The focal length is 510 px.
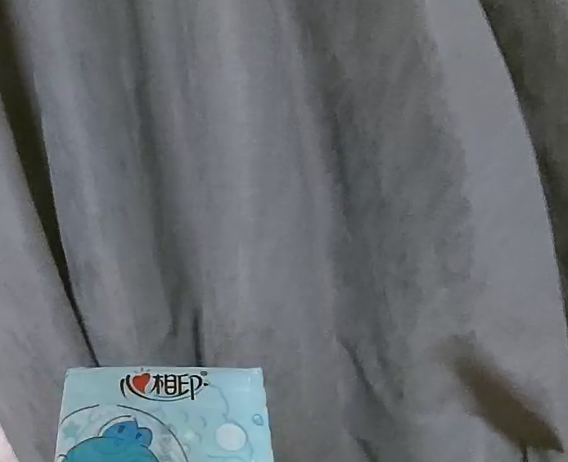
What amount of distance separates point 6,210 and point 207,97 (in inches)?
6.57

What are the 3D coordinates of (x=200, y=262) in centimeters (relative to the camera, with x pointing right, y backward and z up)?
(-6.2, -37.4, -2.4)

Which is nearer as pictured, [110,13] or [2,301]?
[2,301]

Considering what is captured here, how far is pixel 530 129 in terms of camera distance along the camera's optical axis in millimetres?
356

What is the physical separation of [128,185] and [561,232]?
32.8cm

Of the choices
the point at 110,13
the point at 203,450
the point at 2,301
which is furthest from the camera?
the point at 110,13

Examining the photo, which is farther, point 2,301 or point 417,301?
point 417,301

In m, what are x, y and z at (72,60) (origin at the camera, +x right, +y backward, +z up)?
(-0.146, -0.342, 0.136)

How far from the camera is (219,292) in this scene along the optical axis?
1.202 ft

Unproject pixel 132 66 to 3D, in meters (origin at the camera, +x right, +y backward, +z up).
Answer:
(-0.110, -0.377, 0.136)

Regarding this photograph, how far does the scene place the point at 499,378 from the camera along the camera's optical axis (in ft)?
1.18

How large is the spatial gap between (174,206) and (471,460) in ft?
1.14

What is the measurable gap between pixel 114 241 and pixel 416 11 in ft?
0.94

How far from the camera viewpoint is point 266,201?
0.36 metres

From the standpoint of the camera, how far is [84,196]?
1.144 ft

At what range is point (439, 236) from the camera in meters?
0.36

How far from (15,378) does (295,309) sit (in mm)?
225

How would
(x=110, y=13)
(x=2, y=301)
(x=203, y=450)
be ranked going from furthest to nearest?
(x=110, y=13)
(x=2, y=301)
(x=203, y=450)

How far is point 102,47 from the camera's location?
0.36 m

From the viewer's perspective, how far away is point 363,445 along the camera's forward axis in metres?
0.47

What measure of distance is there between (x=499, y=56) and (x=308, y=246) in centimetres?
21.4

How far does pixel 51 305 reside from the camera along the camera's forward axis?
33.7cm
